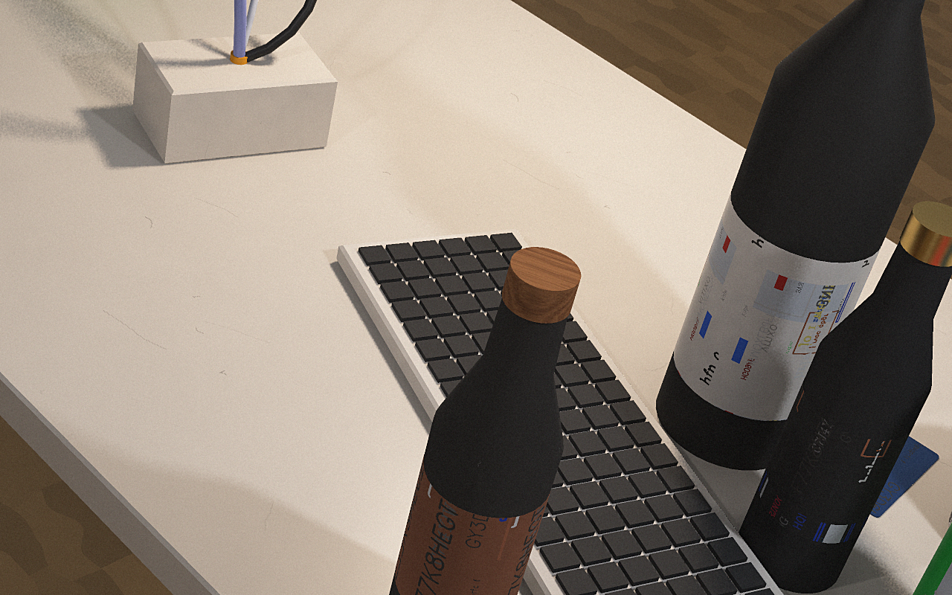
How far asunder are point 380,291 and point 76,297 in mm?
183

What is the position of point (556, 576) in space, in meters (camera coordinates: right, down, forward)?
(0.042, 0.144, 0.817)

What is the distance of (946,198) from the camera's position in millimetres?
2946

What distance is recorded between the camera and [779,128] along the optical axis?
826 millimetres

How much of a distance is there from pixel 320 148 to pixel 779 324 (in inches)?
15.50

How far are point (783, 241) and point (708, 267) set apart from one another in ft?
0.215

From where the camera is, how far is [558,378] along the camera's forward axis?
37.20 inches

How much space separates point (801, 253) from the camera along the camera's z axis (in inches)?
33.31

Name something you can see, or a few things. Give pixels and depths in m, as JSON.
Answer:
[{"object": "keyboard", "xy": [613, 442], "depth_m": 0.909}]

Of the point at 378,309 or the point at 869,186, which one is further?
the point at 378,309

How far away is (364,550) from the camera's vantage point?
0.826 metres

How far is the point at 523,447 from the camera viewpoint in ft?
2.239

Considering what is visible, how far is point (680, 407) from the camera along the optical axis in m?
0.937

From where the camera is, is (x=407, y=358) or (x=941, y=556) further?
(x=407, y=358)

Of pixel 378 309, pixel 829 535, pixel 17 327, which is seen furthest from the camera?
pixel 378 309

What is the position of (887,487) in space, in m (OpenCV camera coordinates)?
(0.248, 0.114, 0.953)

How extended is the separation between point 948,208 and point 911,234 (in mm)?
27

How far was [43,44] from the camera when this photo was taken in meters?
1.161
